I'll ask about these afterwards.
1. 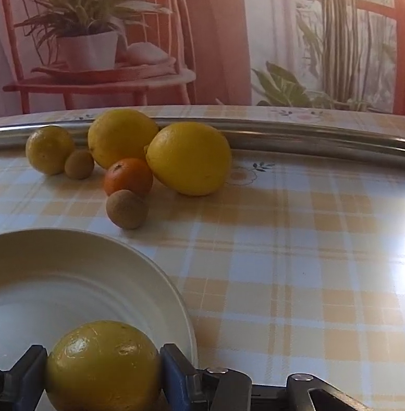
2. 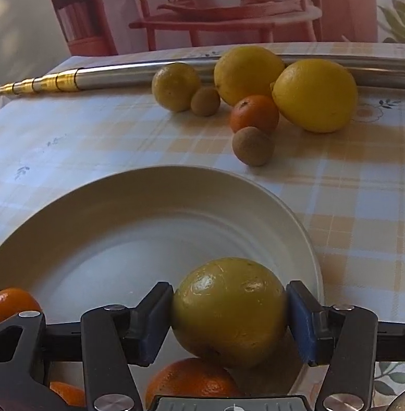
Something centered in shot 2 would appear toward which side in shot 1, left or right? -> Left
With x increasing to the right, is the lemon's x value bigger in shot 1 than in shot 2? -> No
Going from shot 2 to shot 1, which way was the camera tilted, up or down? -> Up
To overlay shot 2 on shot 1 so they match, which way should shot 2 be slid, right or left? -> Left
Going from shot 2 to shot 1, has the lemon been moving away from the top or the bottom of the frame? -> The top
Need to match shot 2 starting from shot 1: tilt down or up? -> Down
